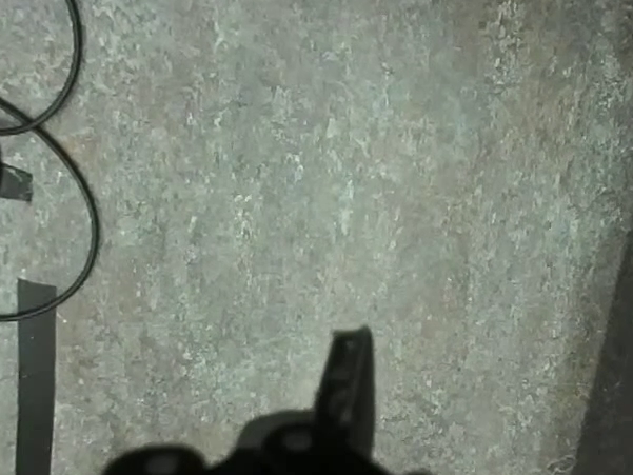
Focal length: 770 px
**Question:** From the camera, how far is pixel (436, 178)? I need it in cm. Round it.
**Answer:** 99

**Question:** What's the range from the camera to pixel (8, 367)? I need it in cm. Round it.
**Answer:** 114

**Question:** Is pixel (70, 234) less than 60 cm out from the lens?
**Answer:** no

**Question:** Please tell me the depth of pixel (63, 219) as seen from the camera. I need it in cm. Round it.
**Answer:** 106

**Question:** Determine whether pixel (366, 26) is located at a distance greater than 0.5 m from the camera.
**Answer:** yes

